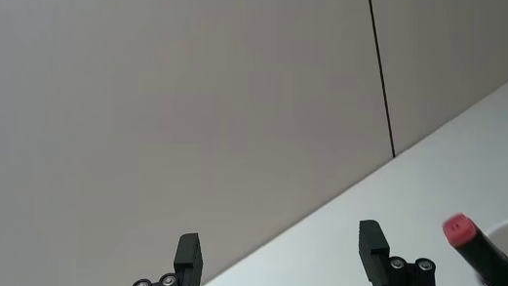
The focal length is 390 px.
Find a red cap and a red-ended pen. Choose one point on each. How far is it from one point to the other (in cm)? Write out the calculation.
Red cap: at (459, 227), depth ≈ 17.6 cm
Red-ended pen: at (498, 271), depth ≈ 18.1 cm
Offset in the image plane ≈ 3.1 cm
Depth offset = 18.1 − 17.6 = 0.5 cm
Straight-line distance = √(offset in the image plane² + depth offset²) = √(3.1² + 0.5²) = 3.1 cm
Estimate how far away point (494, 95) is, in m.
0.635
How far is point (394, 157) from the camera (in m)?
0.536
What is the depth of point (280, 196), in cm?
43.2
